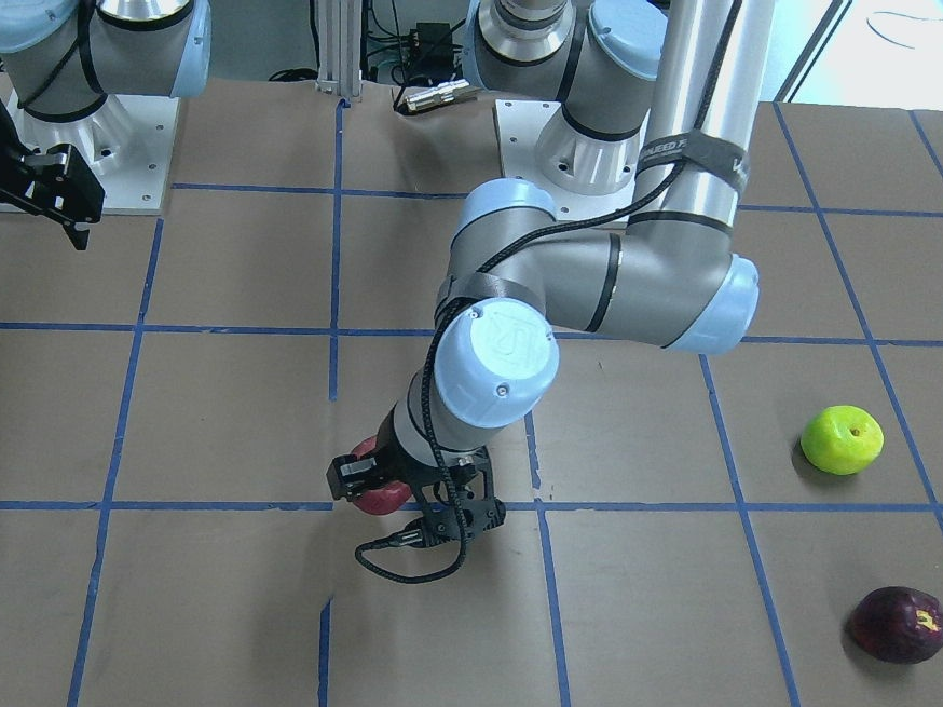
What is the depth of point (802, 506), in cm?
87.9
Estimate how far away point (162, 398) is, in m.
0.91
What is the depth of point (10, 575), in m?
0.80
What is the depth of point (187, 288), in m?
0.99
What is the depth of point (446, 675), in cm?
76.8
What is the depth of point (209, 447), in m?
0.88
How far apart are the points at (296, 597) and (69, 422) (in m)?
0.35
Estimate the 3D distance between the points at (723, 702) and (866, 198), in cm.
81.4
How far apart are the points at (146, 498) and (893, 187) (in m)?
1.18
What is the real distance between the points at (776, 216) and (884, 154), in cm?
26.2
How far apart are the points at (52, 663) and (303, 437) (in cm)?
35.2
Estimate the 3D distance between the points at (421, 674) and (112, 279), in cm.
63.5
